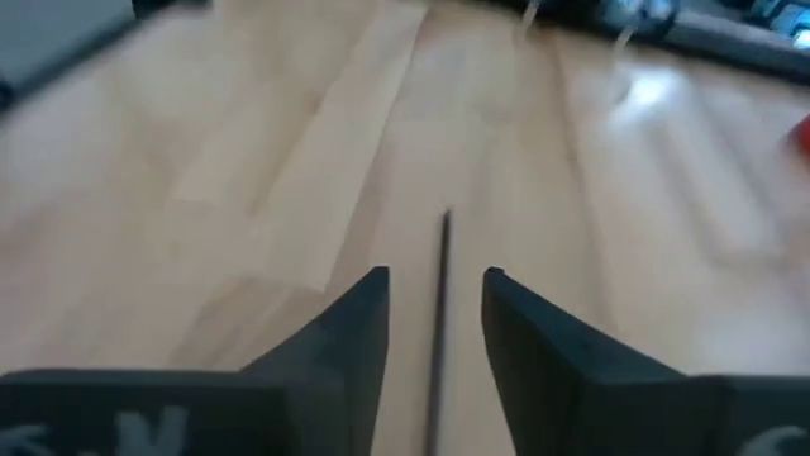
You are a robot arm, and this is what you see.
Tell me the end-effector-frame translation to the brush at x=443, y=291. 9mm to the right; 40mm down; 76mm forward.
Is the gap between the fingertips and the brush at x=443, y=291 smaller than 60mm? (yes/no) No.
